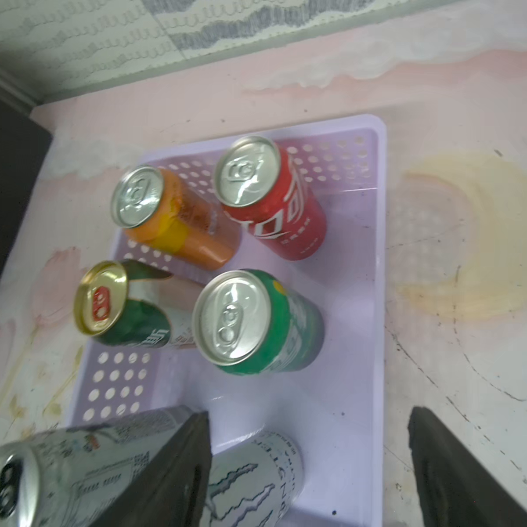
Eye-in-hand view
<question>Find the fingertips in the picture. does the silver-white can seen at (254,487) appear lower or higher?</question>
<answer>Lower</answer>
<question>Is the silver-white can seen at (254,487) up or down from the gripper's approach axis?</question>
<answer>Down</answer>
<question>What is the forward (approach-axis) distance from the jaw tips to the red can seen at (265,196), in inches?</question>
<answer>Approx. 5.4 in</answer>
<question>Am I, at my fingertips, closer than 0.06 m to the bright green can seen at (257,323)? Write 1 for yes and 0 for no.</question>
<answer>0</answer>
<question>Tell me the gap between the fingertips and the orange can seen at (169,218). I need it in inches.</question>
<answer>Approx. 8.0 in</answer>
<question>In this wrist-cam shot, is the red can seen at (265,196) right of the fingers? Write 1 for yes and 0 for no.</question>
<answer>0</answer>
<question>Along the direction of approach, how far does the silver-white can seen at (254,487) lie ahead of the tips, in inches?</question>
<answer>Approx. 1.7 in</answer>
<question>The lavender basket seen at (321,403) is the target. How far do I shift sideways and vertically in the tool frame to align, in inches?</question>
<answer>Right by 0.4 in and down by 5.3 in</answer>
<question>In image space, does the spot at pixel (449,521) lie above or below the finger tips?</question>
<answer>Below</answer>
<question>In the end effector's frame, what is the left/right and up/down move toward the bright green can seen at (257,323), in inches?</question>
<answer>Left by 1.2 in and down by 1.0 in</answer>
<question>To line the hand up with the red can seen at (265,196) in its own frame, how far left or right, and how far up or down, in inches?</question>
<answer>Left by 1.2 in and up by 1.3 in</answer>
